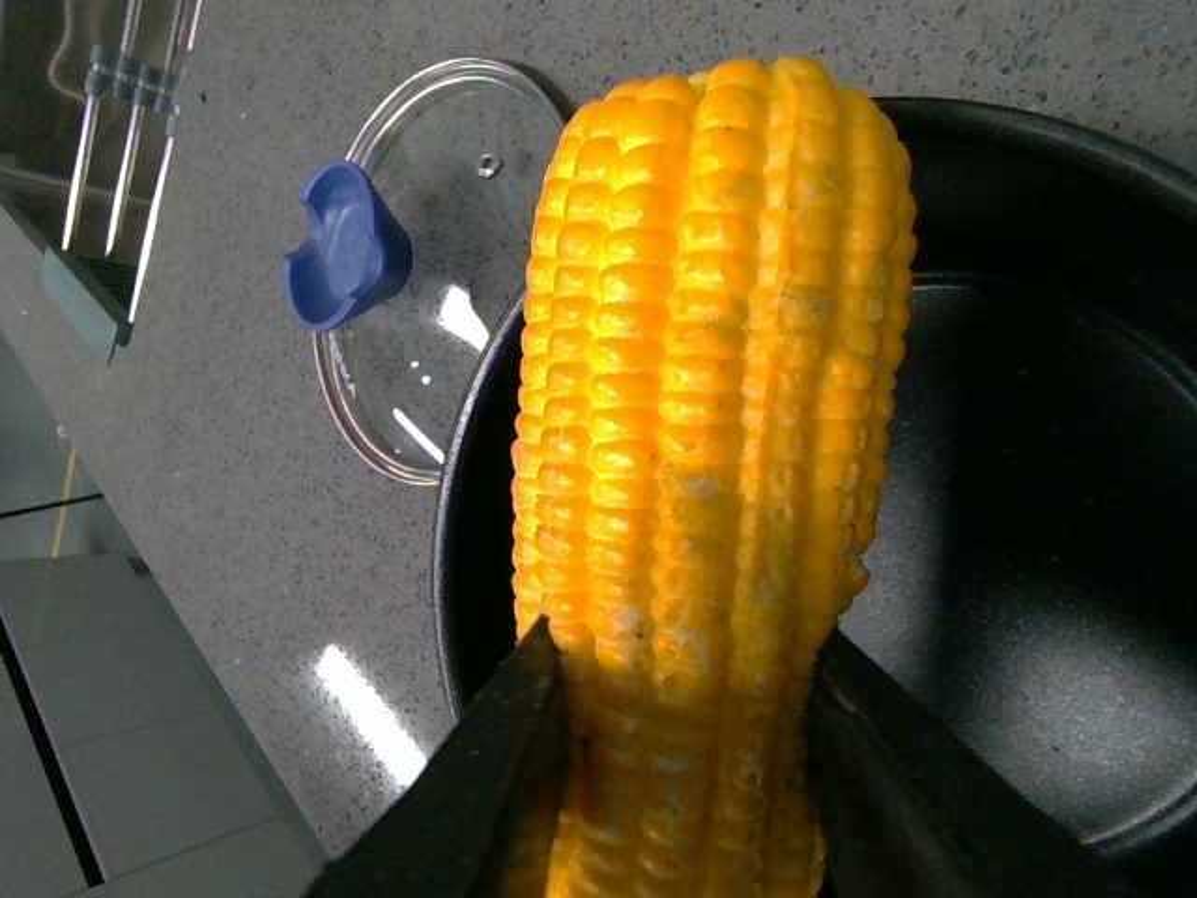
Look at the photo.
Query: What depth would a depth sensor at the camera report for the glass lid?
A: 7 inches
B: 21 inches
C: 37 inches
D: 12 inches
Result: D
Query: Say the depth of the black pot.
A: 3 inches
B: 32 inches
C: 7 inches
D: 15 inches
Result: C
